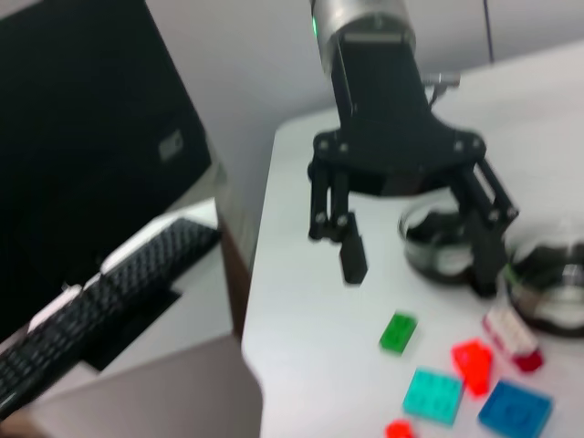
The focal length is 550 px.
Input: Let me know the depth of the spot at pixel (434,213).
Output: 452 mm
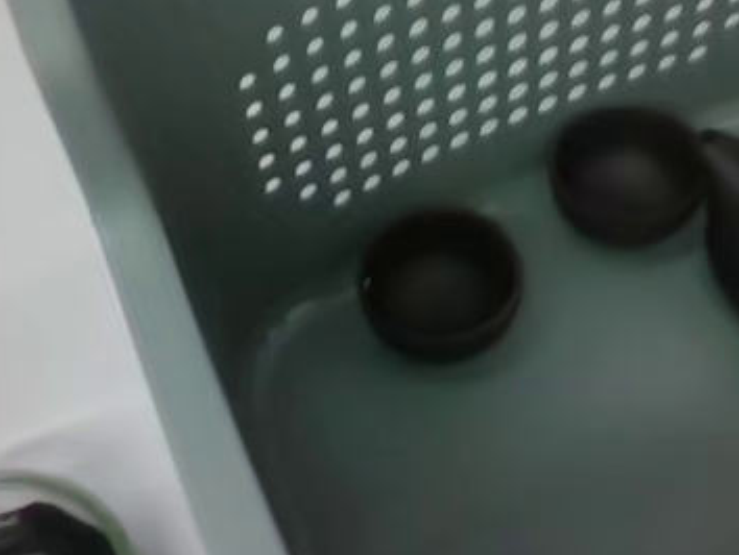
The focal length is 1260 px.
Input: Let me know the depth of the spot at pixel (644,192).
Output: 396 mm
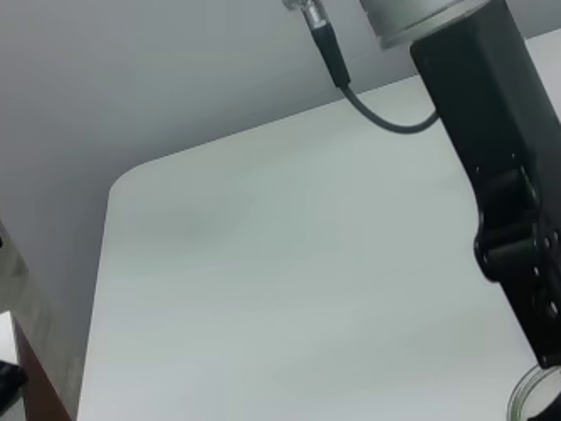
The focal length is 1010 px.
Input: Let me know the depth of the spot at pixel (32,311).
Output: 2105 mm
